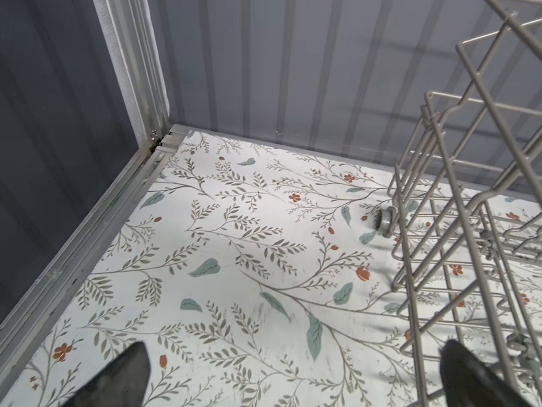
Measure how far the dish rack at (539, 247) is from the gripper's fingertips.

0.430 meters

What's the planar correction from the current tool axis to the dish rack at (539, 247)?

0.320 meters right and 0.147 meters down

